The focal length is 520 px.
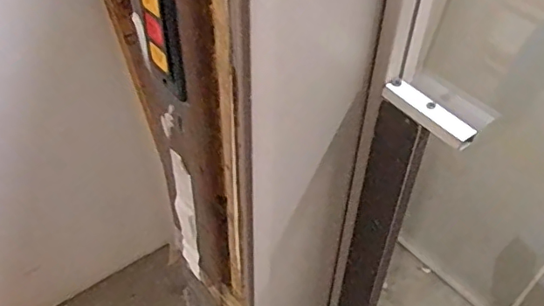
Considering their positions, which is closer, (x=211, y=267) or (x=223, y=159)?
(x=223, y=159)

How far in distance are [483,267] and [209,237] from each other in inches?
54.61

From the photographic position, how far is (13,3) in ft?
4.216

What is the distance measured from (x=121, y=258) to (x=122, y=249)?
0.105 ft

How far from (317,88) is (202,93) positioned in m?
0.077

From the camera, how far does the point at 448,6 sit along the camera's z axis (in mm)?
1345

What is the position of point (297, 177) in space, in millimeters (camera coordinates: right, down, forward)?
(20, 19, 406)

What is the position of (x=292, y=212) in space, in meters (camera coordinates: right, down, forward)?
(0.018, 0.050, 0.434)

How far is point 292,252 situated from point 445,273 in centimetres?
136.3

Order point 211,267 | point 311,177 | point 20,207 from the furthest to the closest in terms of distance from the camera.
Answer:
point 20,207 → point 211,267 → point 311,177

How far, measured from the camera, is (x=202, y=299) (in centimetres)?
62.7

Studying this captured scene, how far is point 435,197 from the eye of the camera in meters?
1.710

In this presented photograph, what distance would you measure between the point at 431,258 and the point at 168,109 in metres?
1.489

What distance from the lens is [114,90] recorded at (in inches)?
62.04

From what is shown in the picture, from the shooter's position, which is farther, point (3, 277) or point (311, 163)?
point (3, 277)

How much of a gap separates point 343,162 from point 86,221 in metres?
1.501

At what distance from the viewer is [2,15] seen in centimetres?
133.4

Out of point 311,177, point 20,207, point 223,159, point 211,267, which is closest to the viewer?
point 223,159

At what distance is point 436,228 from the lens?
1733mm

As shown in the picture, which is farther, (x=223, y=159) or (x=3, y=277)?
(x=3, y=277)

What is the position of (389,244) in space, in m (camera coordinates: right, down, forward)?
(0.107, 0.082, 0.468)

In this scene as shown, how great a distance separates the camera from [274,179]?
0.389 m

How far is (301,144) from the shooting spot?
0.385 m
